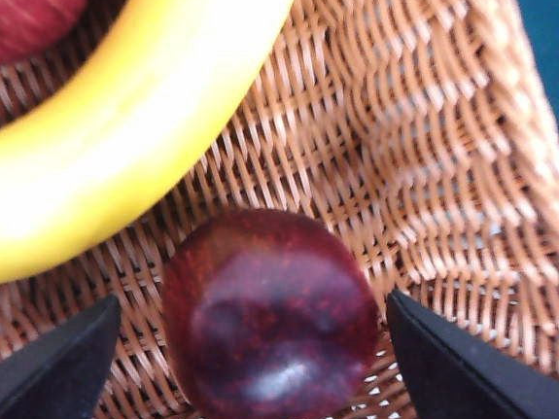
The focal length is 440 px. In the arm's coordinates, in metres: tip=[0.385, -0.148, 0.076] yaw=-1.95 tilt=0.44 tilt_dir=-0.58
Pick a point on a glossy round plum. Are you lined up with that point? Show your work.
Glossy round plum: pixel (269, 318)
Where the gripper would land: (258, 304)
Error right in the picture ≈ 0.001 m
Error up in the picture ≈ 0.000 m
Picture right, in the arm's axes = (cos(yaw), sin(yaw)) = (cos(-1.95), sin(-1.95)) = (-0.370, -0.929)
Picture up, in the arm's axes = (-sin(yaw), cos(yaw)) = (0.929, -0.370)
Move = error right · picture right + error up · picture up = 0.001 · (-0.370, -0.929) + 0.000 · (0.929, -0.370) = (0.000, -0.001) m
Goal = tip + move = (0.385, -0.148) + (0.000, -0.001) = (0.385, -0.149) m
Distance to move = √(0.000² + (-0.001)²) = 0.001 m
Lined up (within 0.02 m)? 0.001 < 0.02, so yes
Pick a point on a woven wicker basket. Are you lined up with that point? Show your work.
Woven wicker basket: pixel (442, 159)
Where the gripper would land: (258, 304)
Error right in the picture ≈ 0.060 m
Error up in the picture ≈ 0.043 m
Picture right, in the arm's axes = (cos(yaw), sin(yaw)) = (cos(-1.95), sin(-1.95)) = (-0.370, -0.929)
Picture up, in the arm's axes = (-sin(yaw), cos(yaw)) = (0.929, -0.370)
Move = error right · picture right + error up · picture up = 0.060 · (-0.370, -0.929) + 0.043 · (0.929, -0.370) = (0.018, -0.072) m
Goal = tip + move = (0.385, -0.148) + (0.018, -0.072) = (0.403, -0.220) m
Distance to move = √(0.018² + (-0.072)²) = 0.074 m
Lined up (within 0.02 m)? 0.074 ≥ 0.02, so no
